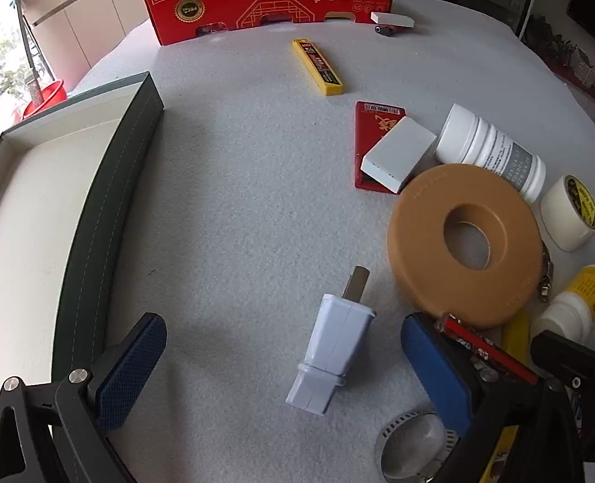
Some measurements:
The distance between the lens and point (406, 42) is 9 inches.
The segment joining the table at pixel (244, 180) and the white plug adapter at pixel (333, 346) has a length of 4 inches.
Along the camera's viewing axis, the white plug adapter at pixel (333, 346) is 4 inches out.
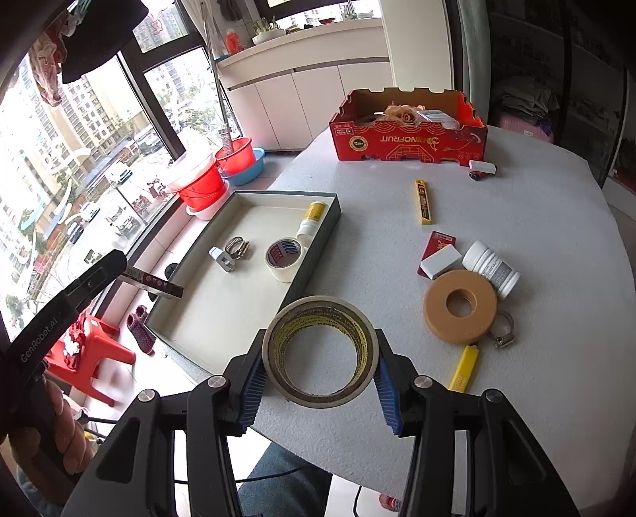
The distance between the lens and the white plug at pixel (221, 256) is 13 inches.
The segment joining the white jar at pixel (492, 268) and the red carton at pixel (409, 131) has a length of 11 inches.
Along the camera's viewing axis, the red card at pixel (441, 240) is 11 inches out.
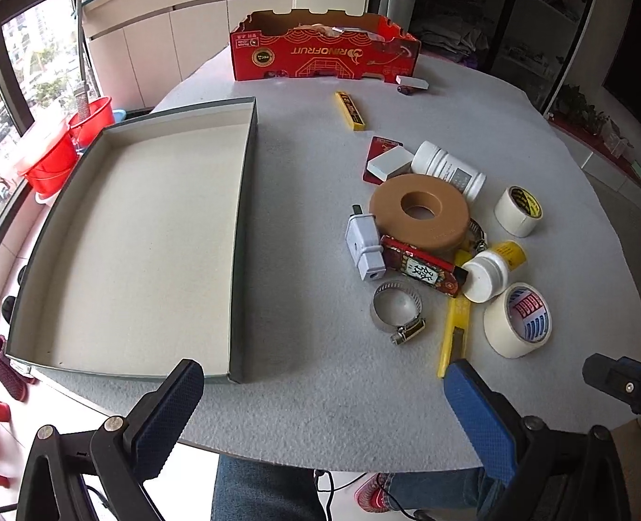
The distance between the lens and the yellow cutter at pixel (455, 331) is 7 inches.
The segment joining the hose clamp at pixel (398, 310) and the red cardboard fruit box at pixel (326, 53) has a length of 15 inches.
Along the camera's viewing axis, the white plug at pixel (364, 247) is 7 inches out.
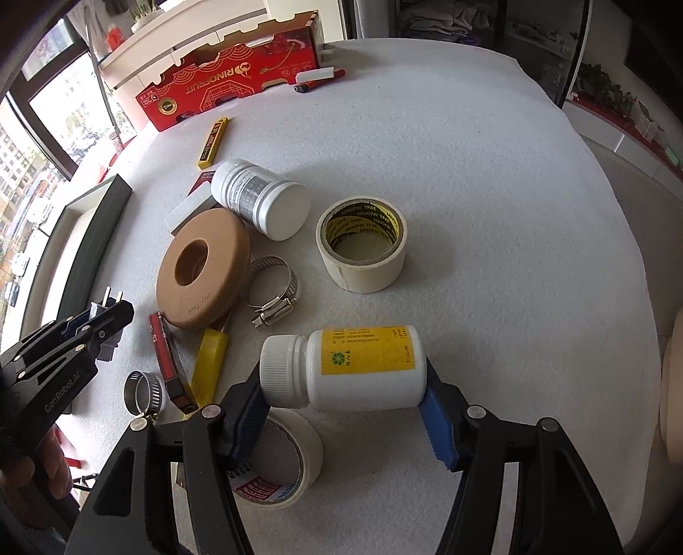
The distance between the lens and the yellow-labelled white plastic bottle at pixel (354, 369) is 4 inches.
The segment joining the yellow-labelled white plastic bottle at pixel (354, 369) and point (145, 312) has a length of 7 inches.
Along the camera's viewing axis, point (302, 506) is 4 inches out.
